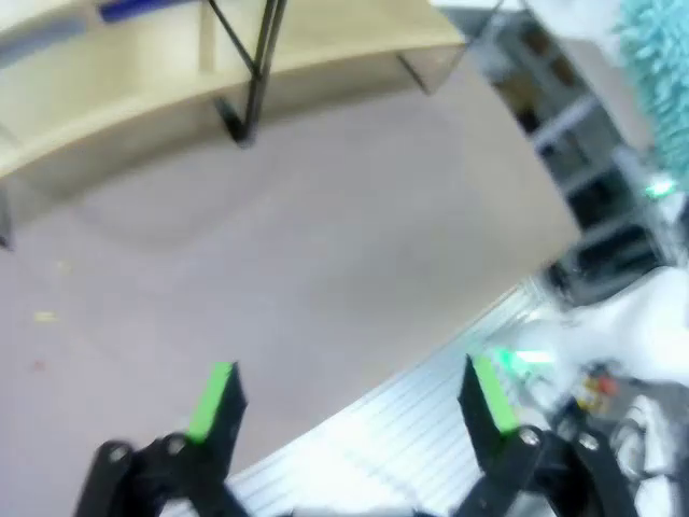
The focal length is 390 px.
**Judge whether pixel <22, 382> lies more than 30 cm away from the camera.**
Yes.

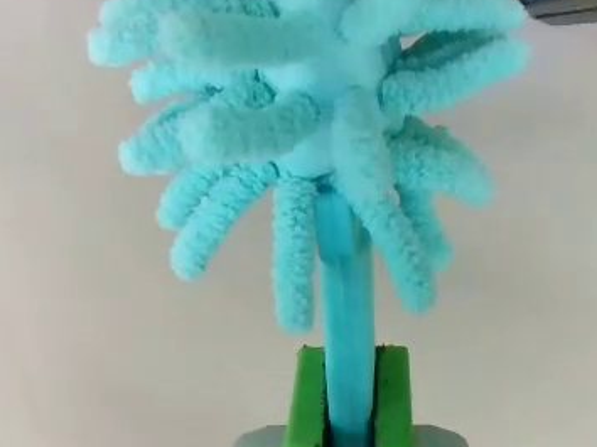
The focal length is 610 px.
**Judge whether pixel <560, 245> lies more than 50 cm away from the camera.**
No.

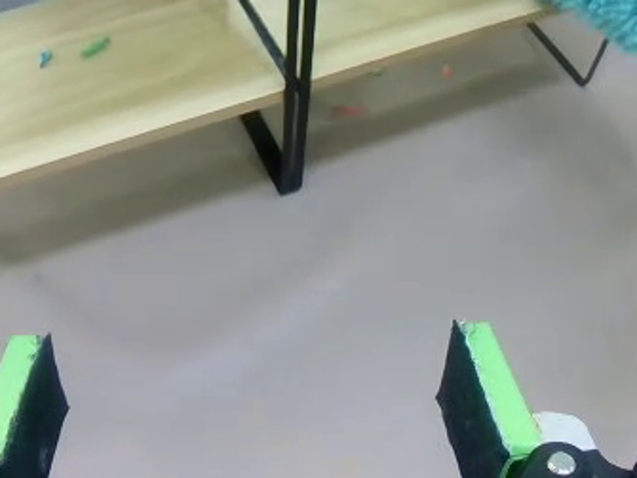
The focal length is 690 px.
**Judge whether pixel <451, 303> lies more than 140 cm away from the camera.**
No.

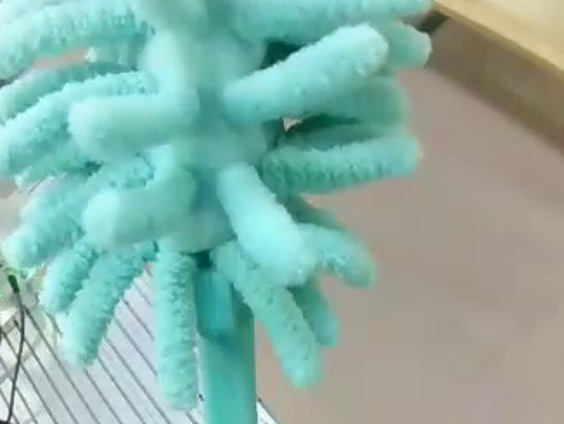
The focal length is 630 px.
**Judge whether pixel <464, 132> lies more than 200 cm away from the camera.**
No.

